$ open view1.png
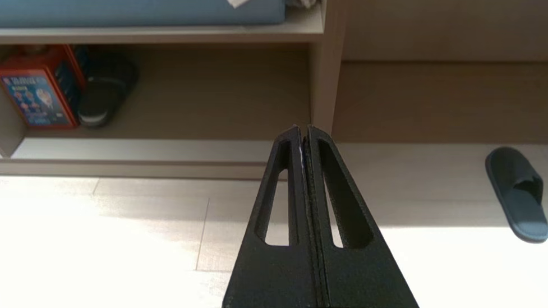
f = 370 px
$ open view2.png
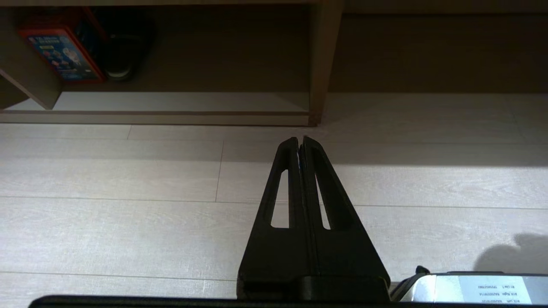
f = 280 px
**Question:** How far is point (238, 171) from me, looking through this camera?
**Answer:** Close to 0.815 meters.

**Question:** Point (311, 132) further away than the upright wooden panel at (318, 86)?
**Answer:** yes

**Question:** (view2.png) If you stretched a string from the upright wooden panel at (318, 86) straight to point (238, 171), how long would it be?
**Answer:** 0.329 meters or so.

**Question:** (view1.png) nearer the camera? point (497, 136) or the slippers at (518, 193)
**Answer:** I'd say the slippers at (518, 193).

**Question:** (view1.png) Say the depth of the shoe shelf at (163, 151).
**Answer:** It's about 0.945 meters away.

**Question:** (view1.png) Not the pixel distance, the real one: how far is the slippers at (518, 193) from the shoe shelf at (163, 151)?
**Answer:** Roughly 0.893 meters in a straight line.

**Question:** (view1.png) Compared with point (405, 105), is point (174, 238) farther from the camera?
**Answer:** no

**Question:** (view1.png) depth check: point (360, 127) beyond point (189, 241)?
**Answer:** yes

